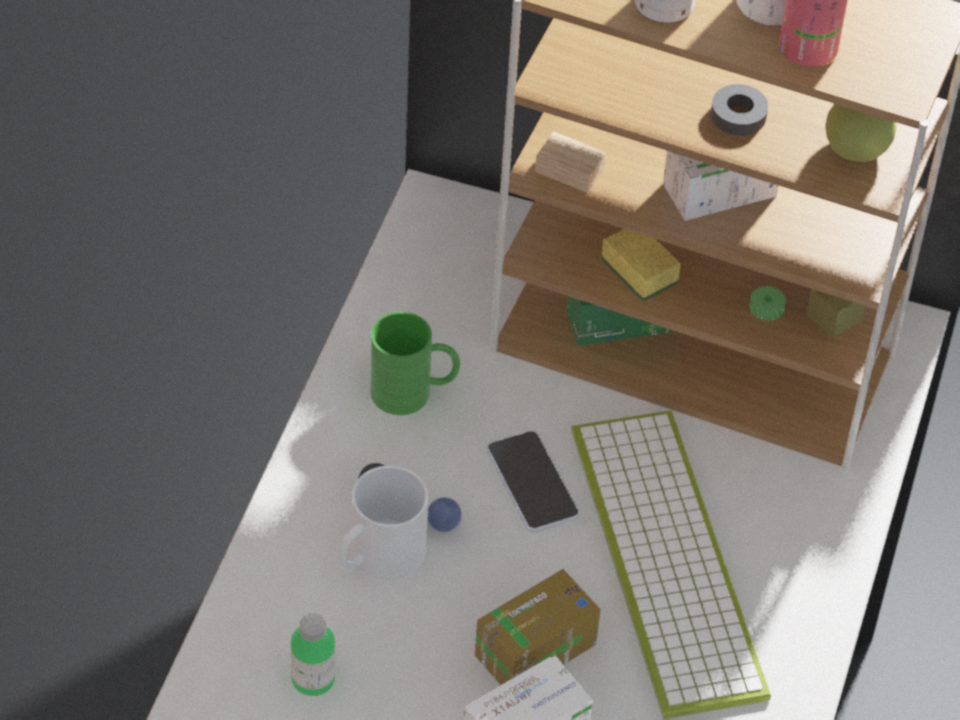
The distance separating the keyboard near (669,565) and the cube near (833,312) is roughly 0.36 metres.
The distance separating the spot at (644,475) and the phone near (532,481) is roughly 0.14 metres.
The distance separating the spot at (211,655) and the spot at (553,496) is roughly 0.47 metres.
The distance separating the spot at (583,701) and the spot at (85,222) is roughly 1.88 metres.
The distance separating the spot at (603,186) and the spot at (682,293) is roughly 0.19 metres.
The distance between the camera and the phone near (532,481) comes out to 3.46 metres.
